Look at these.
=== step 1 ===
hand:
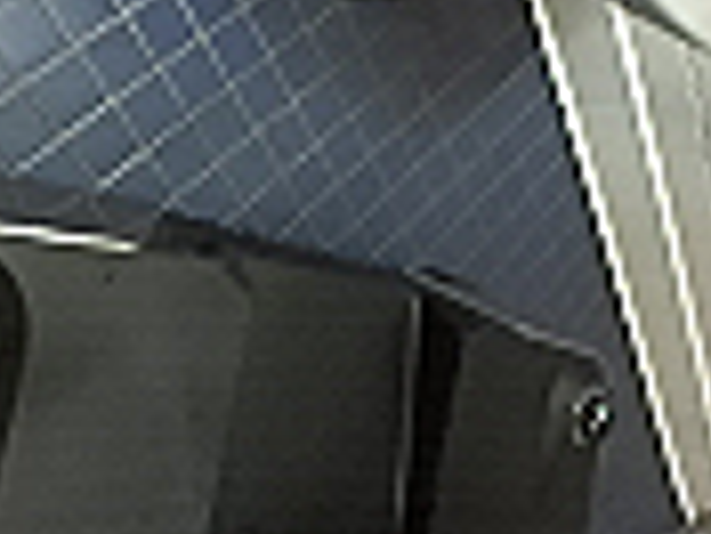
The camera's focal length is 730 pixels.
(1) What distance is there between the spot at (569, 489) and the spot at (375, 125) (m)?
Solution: 0.424 metres.
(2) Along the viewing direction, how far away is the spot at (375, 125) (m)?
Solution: 0.802 metres.
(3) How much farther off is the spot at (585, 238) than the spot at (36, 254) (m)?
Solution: 0.725 metres.
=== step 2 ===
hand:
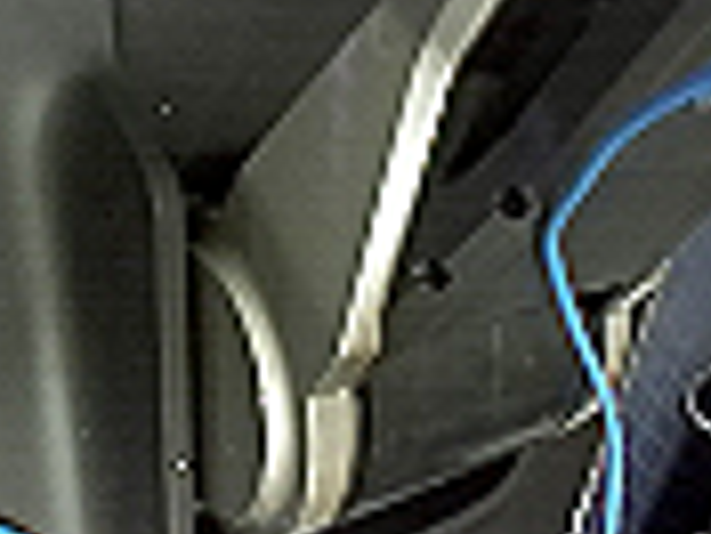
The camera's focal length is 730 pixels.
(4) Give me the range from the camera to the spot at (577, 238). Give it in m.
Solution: 0.217 metres.
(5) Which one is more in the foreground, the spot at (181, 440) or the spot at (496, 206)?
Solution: The spot at (496, 206).
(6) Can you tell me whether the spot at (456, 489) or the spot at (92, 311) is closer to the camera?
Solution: The spot at (92, 311).
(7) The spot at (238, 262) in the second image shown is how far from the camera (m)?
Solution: 0.241 metres.
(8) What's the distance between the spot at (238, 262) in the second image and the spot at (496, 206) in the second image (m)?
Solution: 0.095 metres.
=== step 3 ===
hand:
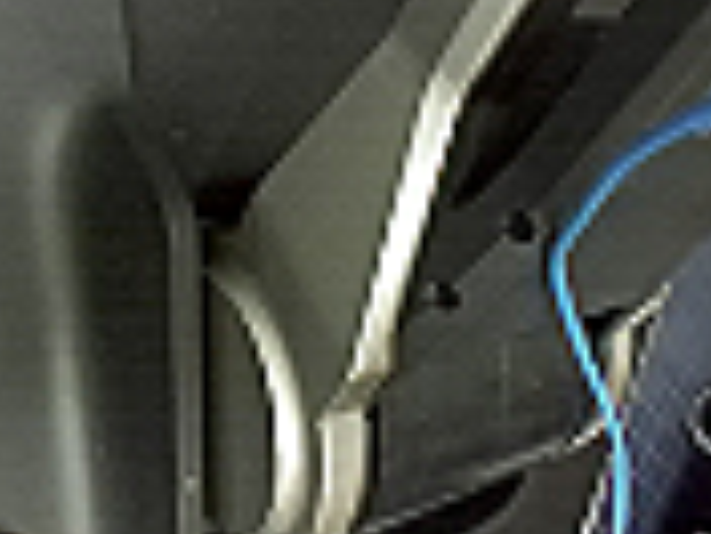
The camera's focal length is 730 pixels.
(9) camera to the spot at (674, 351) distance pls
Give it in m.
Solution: 1.240 metres.
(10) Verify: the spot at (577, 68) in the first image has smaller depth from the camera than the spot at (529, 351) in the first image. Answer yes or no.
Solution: No.
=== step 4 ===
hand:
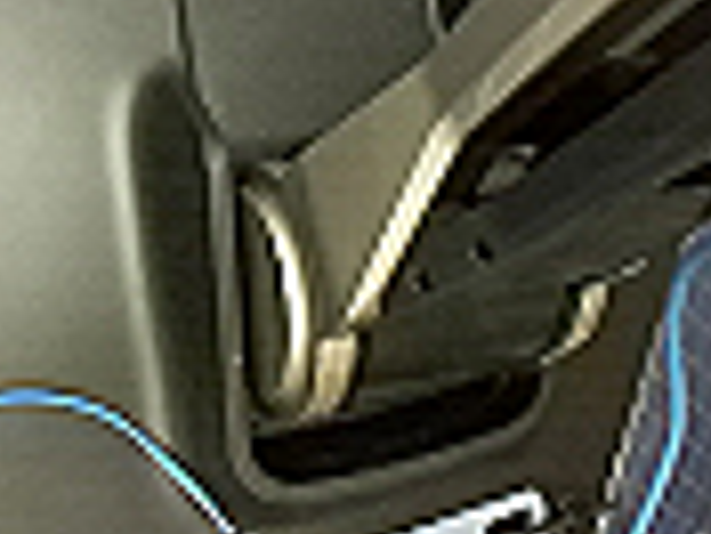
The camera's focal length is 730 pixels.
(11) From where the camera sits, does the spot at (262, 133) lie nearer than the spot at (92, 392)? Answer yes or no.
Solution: No.
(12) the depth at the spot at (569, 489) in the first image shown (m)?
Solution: 0.661 metres.
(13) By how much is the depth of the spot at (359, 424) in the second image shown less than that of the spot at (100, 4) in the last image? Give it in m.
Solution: 0.116 metres.
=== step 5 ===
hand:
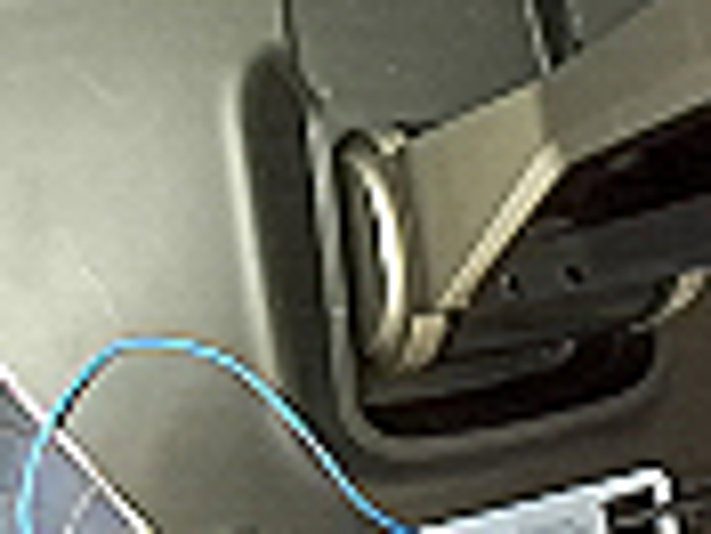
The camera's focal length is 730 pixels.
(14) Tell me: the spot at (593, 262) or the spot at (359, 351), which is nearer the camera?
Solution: The spot at (593, 262).
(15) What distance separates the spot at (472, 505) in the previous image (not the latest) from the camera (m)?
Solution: 0.449 metres.
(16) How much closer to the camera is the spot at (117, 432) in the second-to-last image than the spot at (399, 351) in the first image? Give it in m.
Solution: 0.228 metres.
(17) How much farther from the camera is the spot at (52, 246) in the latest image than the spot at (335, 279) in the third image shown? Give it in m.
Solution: 0.136 metres.
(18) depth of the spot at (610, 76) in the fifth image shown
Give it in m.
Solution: 0.219 metres.
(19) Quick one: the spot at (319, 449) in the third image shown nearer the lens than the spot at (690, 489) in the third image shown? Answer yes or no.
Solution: Yes.
